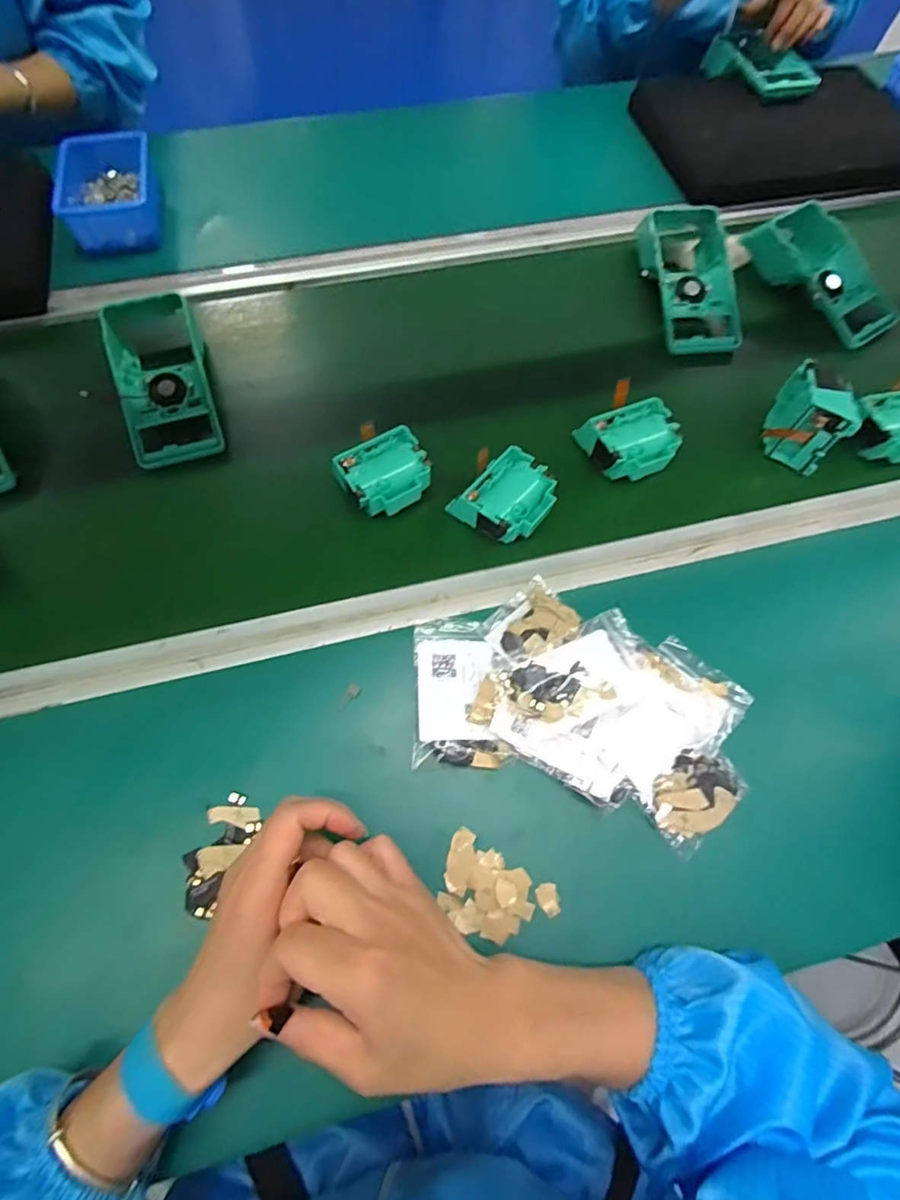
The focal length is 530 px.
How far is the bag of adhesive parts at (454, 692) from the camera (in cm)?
42.2
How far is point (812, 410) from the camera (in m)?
0.48
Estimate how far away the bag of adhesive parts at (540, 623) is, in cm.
44.4
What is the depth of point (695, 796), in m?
0.39
